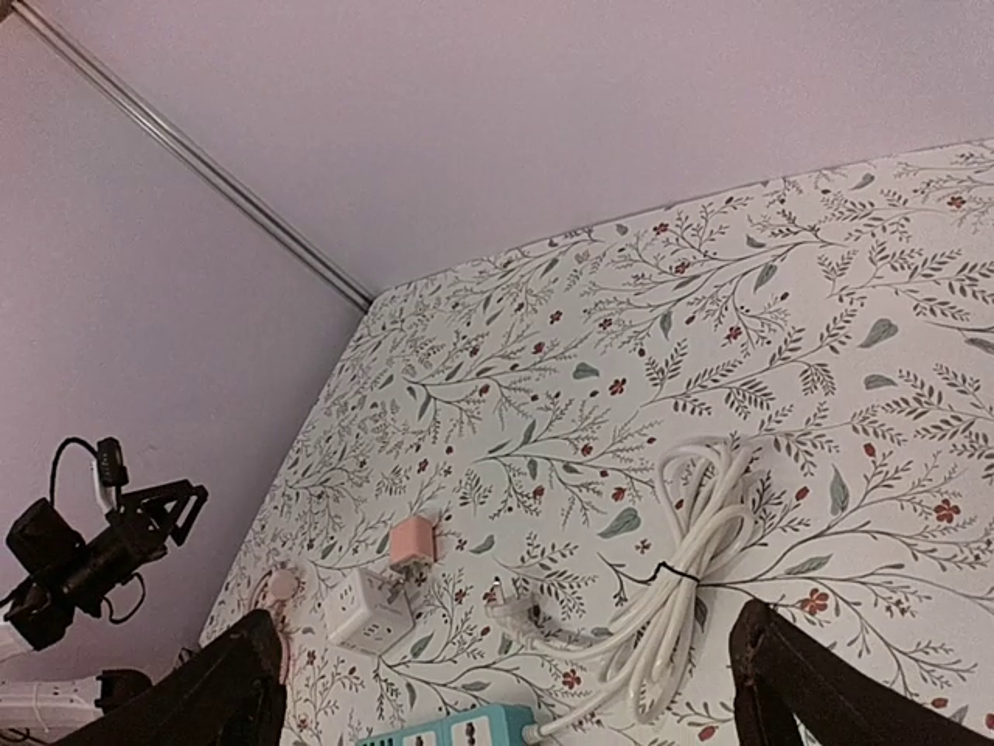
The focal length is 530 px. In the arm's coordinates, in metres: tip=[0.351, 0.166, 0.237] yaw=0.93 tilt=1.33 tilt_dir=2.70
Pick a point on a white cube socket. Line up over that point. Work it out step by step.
White cube socket: pixel (367, 610)
Where the gripper would land: (777, 712)
Error right in the picture ≈ -0.282 m
Error up in the picture ≈ 0.127 m
Picture right, in the arm's axes = (cos(yaw), sin(yaw)) = (cos(0.93), sin(0.93)) = (0.598, 0.802)
Picture up, in the arm's axes = (-sin(yaw), cos(yaw)) = (-0.802, 0.598)
Move = error right × picture right + error up × picture up = -0.282 × (0.598, 0.802) + 0.127 × (-0.802, 0.598) = (-0.270, -0.150) m
Target = tip + move = (0.351, 0.166) + (-0.270, -0.150) = (0.081, 0.016) m
Length of the move = √((-0.270)² + (-0.150)²) = 0.309 m
Lined up before the move (within 0.02 m)? 0.309 ≥ 0.02, so no
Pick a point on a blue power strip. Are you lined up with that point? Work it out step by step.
Blue power strip: pixel (494, 723)
Where the gripper would land: (777, 712)
Error right in the picture ≈ -0.169 m
Error up in the picture ≈ 0.026 m (as if seen from straight overhead; perspective puts the point's pixel below the landing spot)
Picture right, in the arm's axes = (cos(yaw), sin(yaw)) = (cos(0.93), sin(0.93)) = (0.598, 0.802)
Picture up, in the arm's axes = (-sin(yaw), cos(yaw)) = (-0.802, 0.598)
Move = error right × picture right + error up × picture up = -0.169 × (0.598, 0.802) + 0.026 × (-0.802, 0.598) = (-0.122, -0.120) m
Target = tip + move = (0.351, 0.166) + (-0.122, -0.120) = (0.229, 0.046) m
Length of the move = √((-0.122)² + (-0.120)²) = 0.171 m
Lined up (within 0.02 m)? 0.171 ≥ 0.02, so no
